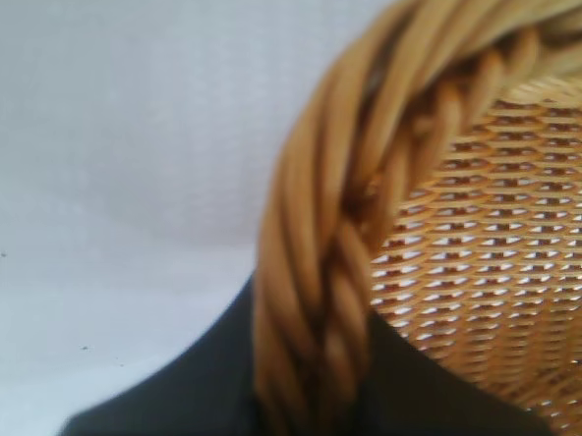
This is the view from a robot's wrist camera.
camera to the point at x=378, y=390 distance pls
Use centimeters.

6.8 cm.

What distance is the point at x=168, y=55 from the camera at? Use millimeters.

193 mm.

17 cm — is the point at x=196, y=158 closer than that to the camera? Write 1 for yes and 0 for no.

0

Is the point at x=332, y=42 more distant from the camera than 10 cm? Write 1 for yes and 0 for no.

1

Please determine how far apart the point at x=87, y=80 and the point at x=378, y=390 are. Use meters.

0.163 m.

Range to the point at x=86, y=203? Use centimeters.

19.9 cm.

